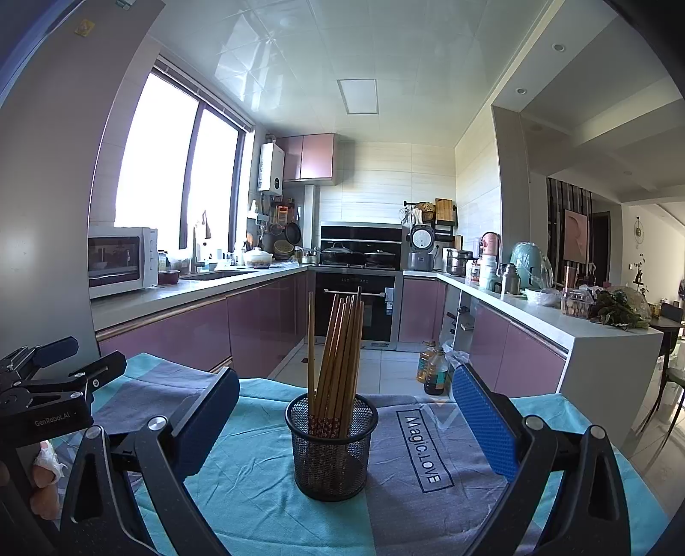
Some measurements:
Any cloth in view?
Yes
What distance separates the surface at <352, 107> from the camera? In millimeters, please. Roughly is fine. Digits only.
1837
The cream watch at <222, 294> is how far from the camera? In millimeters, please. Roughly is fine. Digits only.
Not in this picture
